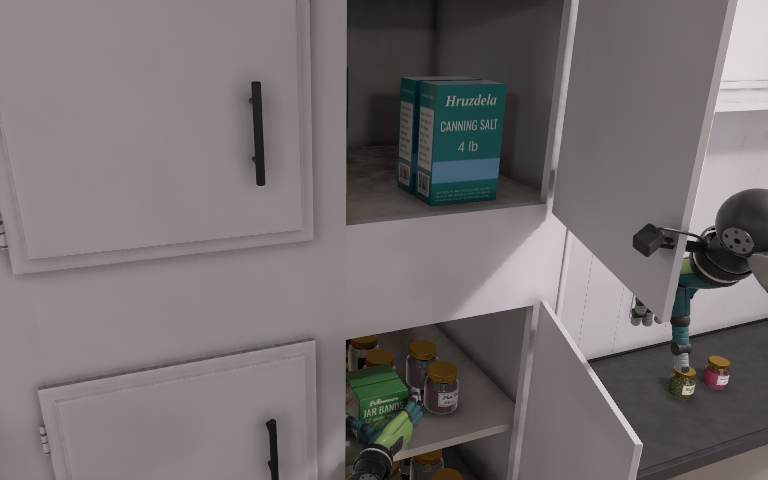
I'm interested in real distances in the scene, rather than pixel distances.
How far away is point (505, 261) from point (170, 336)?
1.852 feet

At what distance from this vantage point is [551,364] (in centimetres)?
103.9

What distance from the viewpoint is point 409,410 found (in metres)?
1.095

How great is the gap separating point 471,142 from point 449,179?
0.234ft

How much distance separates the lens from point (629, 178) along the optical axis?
752mm

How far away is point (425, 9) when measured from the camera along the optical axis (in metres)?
1.413

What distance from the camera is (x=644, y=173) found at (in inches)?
28.07

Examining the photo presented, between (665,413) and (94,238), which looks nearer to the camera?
(94,238)

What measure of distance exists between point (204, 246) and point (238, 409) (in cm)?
27.2

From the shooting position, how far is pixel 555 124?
3.282 feet

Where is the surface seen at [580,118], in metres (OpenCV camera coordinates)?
(0.300, -0.186, 0.915)

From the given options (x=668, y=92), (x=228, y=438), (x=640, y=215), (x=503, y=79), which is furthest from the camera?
(x=503, y=79)

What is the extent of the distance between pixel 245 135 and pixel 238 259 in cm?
18.3

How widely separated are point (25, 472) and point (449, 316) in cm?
68.0

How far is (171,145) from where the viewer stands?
29.80 inches

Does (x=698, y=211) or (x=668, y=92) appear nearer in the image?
(x=668, y=92)

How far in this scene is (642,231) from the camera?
2.096 ft

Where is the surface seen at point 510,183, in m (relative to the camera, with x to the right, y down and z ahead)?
(0.247, -0.110, 1.171)

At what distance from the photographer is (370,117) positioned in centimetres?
145.0

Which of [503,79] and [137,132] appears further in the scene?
[503,79]

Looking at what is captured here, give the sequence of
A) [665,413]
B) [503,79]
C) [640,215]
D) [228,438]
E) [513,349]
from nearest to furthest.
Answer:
[640,215]
[228,438]
[503,79]
[513,349]
[665,413]

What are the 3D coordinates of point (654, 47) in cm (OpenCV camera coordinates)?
(31.2, -22.2, 69.1)

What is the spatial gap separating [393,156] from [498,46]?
33.2 centimetres
